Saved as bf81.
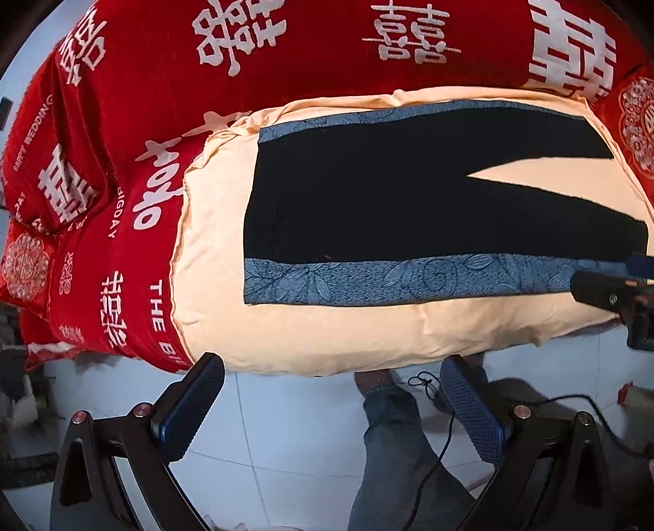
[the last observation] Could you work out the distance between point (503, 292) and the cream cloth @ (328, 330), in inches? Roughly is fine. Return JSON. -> {"result_in": 10}
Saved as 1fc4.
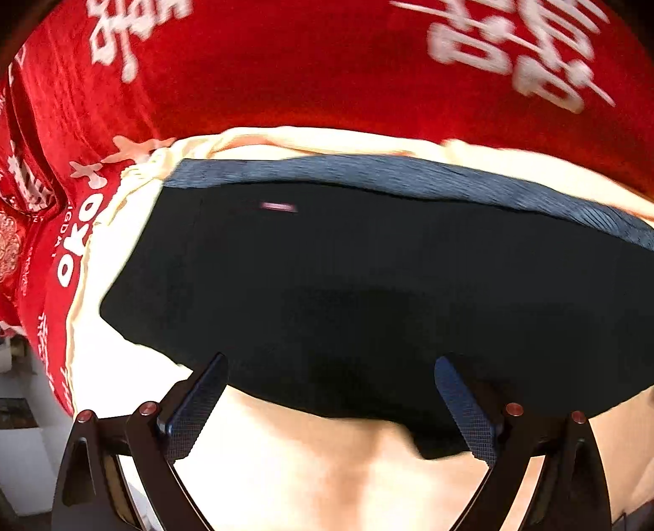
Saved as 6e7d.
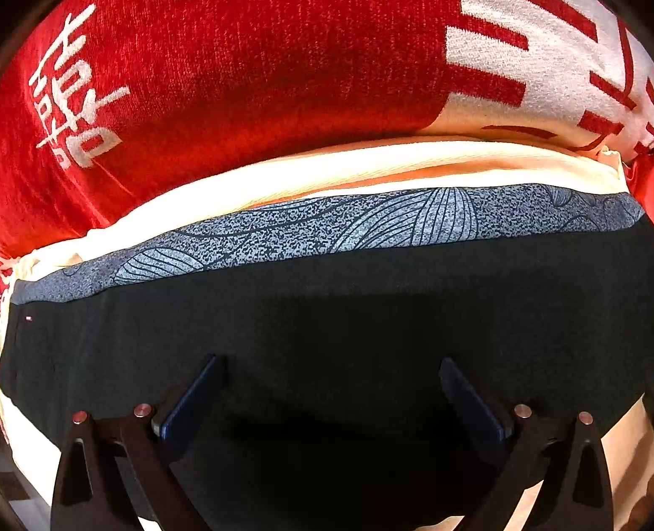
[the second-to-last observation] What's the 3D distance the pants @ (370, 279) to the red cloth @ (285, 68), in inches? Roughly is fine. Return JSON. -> {"result_in": 7}
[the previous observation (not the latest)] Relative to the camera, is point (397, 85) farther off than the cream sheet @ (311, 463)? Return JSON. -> {"result": true}
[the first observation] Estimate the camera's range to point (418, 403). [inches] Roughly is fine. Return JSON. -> {"result_in": 29}
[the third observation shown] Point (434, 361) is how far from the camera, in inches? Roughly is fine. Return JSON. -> {"result_in": 5}
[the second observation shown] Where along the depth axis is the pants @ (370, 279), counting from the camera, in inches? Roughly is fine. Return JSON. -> {"result_in": 6}
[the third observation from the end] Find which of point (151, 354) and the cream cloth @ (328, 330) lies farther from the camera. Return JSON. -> {"result": "point (151, 354)"}
